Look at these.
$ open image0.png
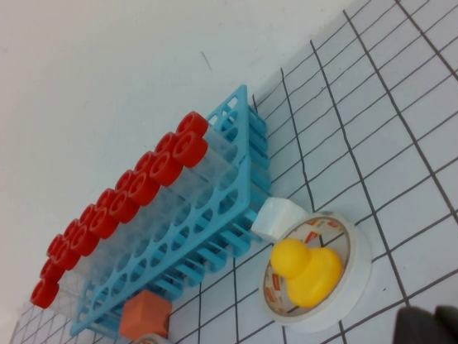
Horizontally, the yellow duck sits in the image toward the right.
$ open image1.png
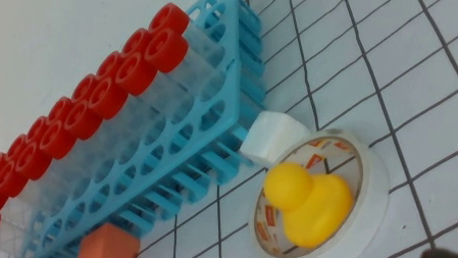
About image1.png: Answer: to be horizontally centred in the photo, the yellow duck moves left.
